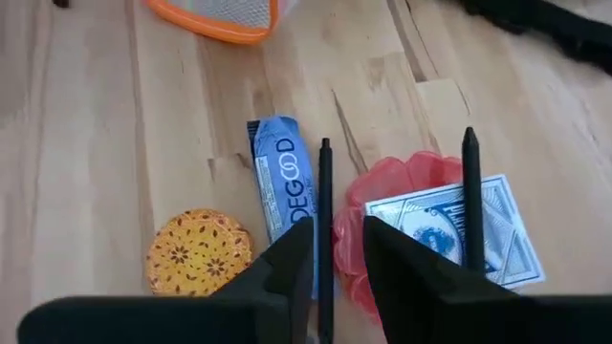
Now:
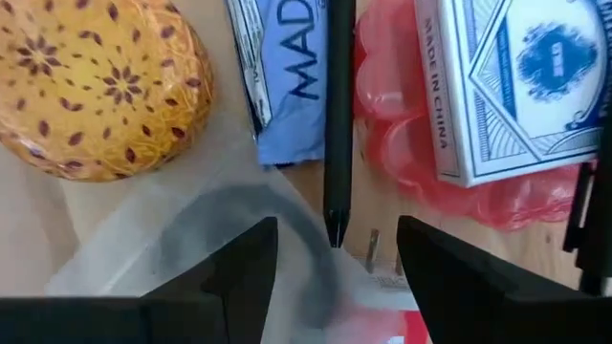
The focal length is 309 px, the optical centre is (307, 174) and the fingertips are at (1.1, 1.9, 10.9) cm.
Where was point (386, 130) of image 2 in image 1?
[355, 279]
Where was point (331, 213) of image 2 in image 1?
[323, 332]
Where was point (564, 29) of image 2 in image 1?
[433, 228]
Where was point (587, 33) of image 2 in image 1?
[446, 230]
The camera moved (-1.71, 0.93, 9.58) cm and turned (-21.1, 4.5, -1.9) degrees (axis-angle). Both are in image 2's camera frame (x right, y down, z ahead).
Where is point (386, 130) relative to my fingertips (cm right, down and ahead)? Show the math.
Match in image 1: (355, 279)
Lens distortion: small
Corrected for the turn = (355, 279) rotated by (21.1, -4.5, 1.9) degrees = (327, 162)
Shift in x = 327 - 386 = -59 px
Pixels from centre = 327 - 307 = 20 px
Depth = (focal length * move right - pixels from centre * move ahead) / shift = (309 * (-1.71) - 20 * 9.58) / (-59) = (-528.39 - 191.6) / (-59) = -719.99 / (-59) = 12.2 cm
Right of the camera = (x - centre x) * depth / focal length = (386 - 307) * 12.2 / 309 = 3.1 cm
Down from the camera = (y - centre y) * depth / focal length = (130 - 174) * 12.2 / 309 = -1.7 cm
From the fingertips = (right, down, depth) - fingertips = (3.1, -1.7, 12.2) - (1.1, 1.9, 10.9) = (2.0, -3.6, 1.3) cm
Would the fingertips close on that exact spot? no
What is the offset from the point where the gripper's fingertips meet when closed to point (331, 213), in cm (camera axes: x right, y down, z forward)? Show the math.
Match in image 1: (323, 332)
Lens distortion: small
Corrected for the turn = (323, 332) rotated by (21.1, -4.5, 1.9) degrees = (295, 206)
Shift in x = 295 - 331 = -36 px
Pixels from centre = 295 - 307 = -12 px
Depth = (focal length * move right - pixels from centre * move ahead) / shift = (309 * (-1.71) - (-12) * 9.58) / (-36) = (-528.39 - (-114.96)) / (-36) = -413.43 / (-36) = 11.5 cm
Right of the camera = (x - centre x) * depth / focal length = (331 - 307) * 11.5 / 309 = 0.9 cm
Down from the camera = (y - centre y) * depth / focal length = (213 - 174) * 11.5 / 309 = 1.5 cm
From the fingertips = (right, down, depth) - fingertips = (0.9, 1.5, 11.5) - (1.1, 1.9, 10.9) = (-0.2, -0.4, 0.6) cm
Would the fingertips close on that exact spot? maybe
